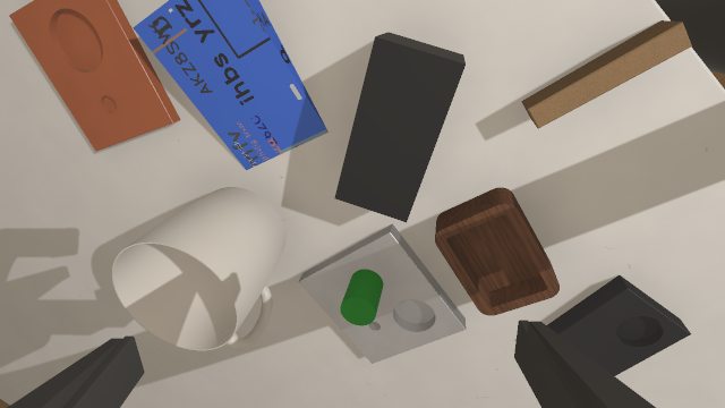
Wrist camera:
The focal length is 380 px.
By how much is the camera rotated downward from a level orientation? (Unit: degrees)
60
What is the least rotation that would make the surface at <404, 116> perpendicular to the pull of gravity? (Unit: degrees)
0
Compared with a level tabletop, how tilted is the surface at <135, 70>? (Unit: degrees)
0
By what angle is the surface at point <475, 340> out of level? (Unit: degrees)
0
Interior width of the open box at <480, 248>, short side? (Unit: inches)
2
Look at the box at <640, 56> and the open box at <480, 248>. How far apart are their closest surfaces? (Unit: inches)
2
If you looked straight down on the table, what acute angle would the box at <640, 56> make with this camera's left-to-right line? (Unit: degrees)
36
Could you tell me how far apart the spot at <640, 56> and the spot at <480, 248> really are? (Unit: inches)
6
